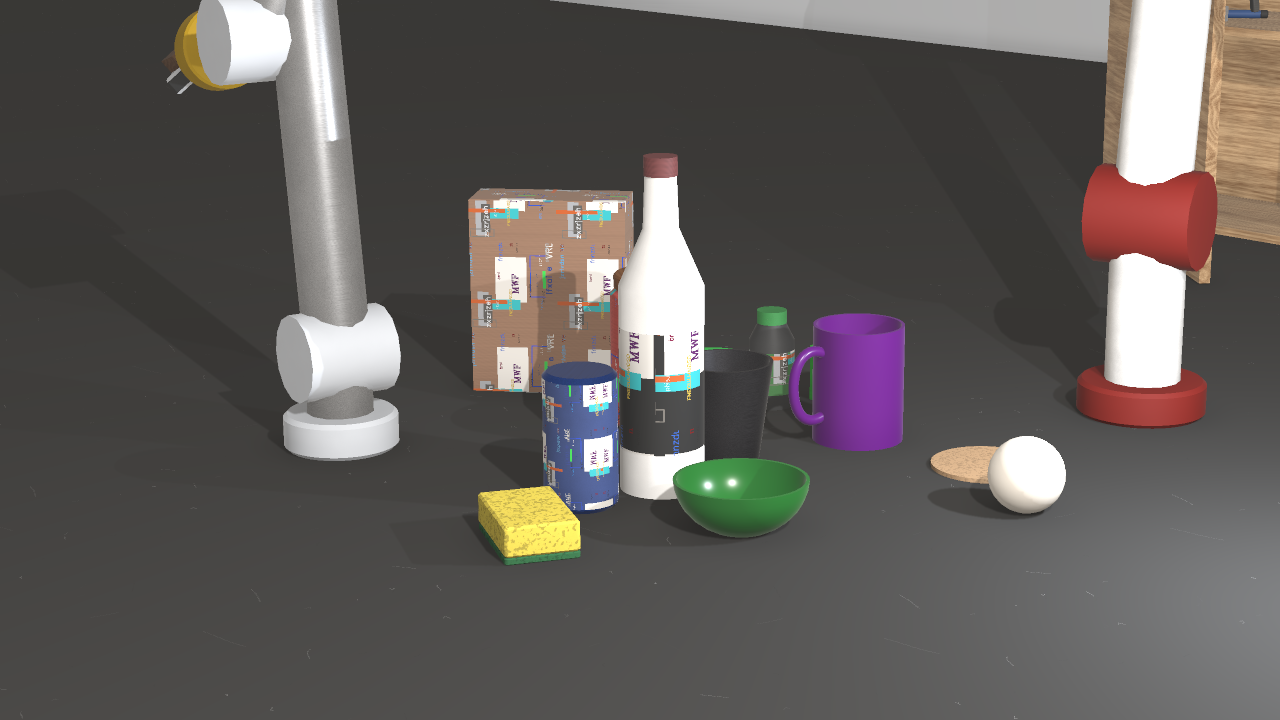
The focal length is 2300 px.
Q: What's the camera's distance to the cup located at (735, 402)?
A: about 2.10 m
Q: Find the depth of the spot at (389, 297).
A: about 2.80 m
Q: Along the viewing direction, how far away is the ball located at (1026, 474)?
A: about 1.95 m
